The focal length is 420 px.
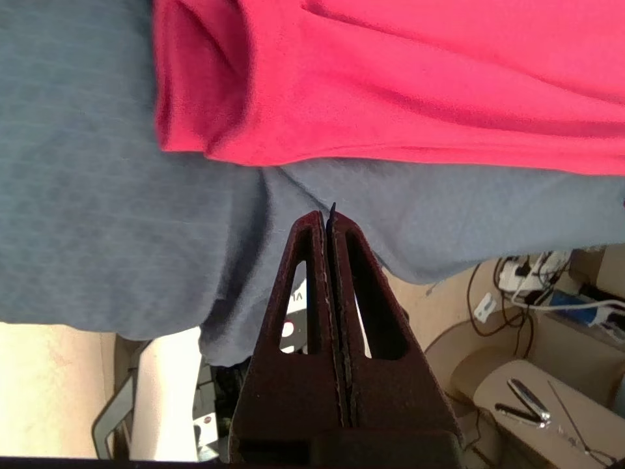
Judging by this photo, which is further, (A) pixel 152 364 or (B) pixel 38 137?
(A) pixel 152 364

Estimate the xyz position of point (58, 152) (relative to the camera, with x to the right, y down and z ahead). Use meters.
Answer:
(-0.093, -0.030, 0.149)

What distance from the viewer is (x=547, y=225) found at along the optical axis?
1.197 feet

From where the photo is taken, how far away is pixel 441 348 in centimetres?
126.7

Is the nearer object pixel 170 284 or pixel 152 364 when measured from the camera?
pixel 170 284

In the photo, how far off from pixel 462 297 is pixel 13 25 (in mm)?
1255

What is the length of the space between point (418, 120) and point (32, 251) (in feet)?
0.58

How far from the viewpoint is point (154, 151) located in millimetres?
160

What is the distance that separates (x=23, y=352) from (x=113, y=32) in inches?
29.25

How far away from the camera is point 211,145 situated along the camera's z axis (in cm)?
14.7

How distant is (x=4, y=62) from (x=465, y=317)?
1.30 metres

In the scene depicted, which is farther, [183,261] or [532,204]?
[532,204]

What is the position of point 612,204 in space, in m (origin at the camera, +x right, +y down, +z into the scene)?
(0.276, -0.028, 0.405)

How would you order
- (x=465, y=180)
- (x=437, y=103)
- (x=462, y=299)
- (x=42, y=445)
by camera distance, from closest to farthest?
1. (x=437, y=103)
2. (x=465, y=180)
3. (x=42, y=445)
4. (x=462, y=299)

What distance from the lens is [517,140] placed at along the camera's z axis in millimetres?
235

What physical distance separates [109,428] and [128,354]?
0.11 meters

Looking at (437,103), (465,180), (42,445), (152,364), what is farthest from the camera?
(42,445)

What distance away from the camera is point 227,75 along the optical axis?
148 mm

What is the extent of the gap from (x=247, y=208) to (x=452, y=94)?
0.389 feet

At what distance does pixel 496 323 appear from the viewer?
1.36 metres

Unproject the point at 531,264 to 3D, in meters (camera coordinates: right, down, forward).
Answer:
(0.652, 0.089, 1.302)

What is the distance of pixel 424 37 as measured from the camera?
203mm

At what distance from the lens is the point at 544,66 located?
25.6 centimetres
